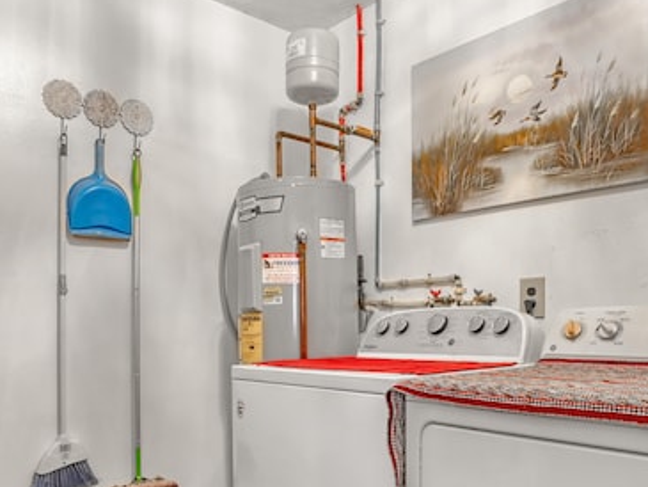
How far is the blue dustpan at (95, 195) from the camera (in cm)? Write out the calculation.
Opposite edges: (99, 137), (99, 239)
Real size ≈ 37.3 cm
Size in pixels = 239 - 137 = 102 px
Focal length ≈ 590 px
Depth = focal length · real size / size in pixels = 590 · 37.3 / 102 = 215.8 cm
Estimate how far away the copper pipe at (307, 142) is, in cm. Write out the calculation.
Opposite edges: (274, 152), (339, 152)
Real size ≈ 28.4 cm
Size in pixels = 339 - 274 = 65 px
Depth = focal length · real size / size in pixels = 590 · 28.4 / 65 = 257.8 cm
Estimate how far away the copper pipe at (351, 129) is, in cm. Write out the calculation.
Opposite edges: (315, 122), (379, 136)
Real size ≈ 27.7 cm
Size in pixels = √((379 - 315)² + (136 - 122)²) = 66 px
Depth = focal length · real size / size in pixels = 590 · 27.7 / 66 = 247.6 cm
